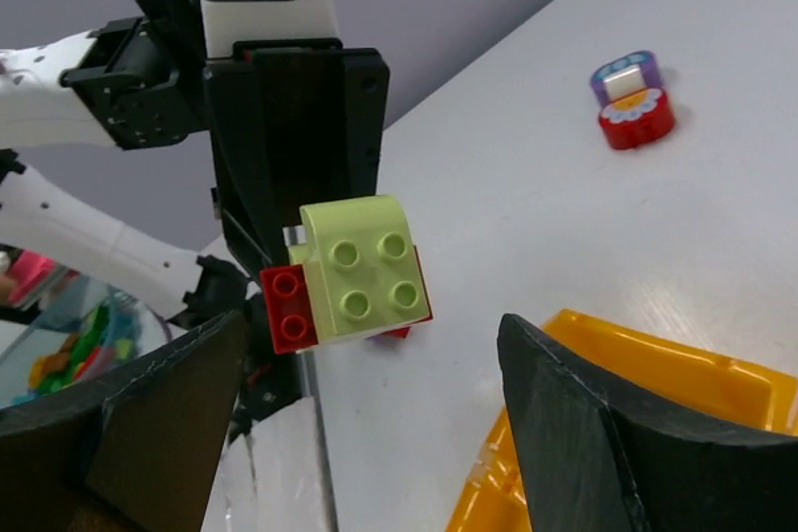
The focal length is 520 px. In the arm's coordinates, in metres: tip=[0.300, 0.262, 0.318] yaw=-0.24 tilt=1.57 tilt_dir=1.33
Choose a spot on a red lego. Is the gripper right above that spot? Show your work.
Red lego: pixel (283, 283)
Spot straight below the gripper: (637, 531)
Offset right in the picture ≈ -0.043 m
Offset up in the picture ≈ 0.033 m
Picture right, in the arm's axes = (cos(yaw), sin(yaw)) = (cos(-0.24), sin(-0.24)) = (0.971, -0.238)
Picture up, in the arm's axes = (-sin(yaw), cos(yaw)) = (0.238, 0.971)
Move = offset right × picture right + offset up × picture up = -0.043 × (0.971, -0.238) + 0.033 × (0.238, 0.971) = (-0.034, 0.042) m
Goal = tip + move = (0.300, 0.262) + (-0.034, 0.042) = (0.266, 0.304) m
Length of the move = √((-0.034)² + 0.042²) = 0.054 m
Lined up (within 0.02 m)? 0.054 ≥ 0.02, so no
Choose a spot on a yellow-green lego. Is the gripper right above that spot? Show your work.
Yellow-green lego: pixel (359, 256)
Spot straight below the gripper: (637, 531)
Offset right in the picture ≈ -0.001 m
Offset up in the picture ≈ 0.020 m
Picture right, in the arm's axes = (cos(yaw), sin(yaw)) = (cos(-0.24), sin(-0.24)) = (0.971, -0.238)
Picture up, in the arm's axes = (-sin(yaw), cos(yaw)) = (0.238, 0.971)
Move = offset right × picture right + offset up × picture up = -0.001 × (0.971, -0.238) + 0.020 × (0.238, 0.971) = (0.004, 0.020) m
Goal = tip + move = (0.300, 0.262) + (0.004, 0.020) = (0.304, 0.282) m
Length of the move = √(0.004² + 0.020²) = 0.02040 m
Lined up (within 0.02 m)? 0.02040 ≥ 0.02, so no
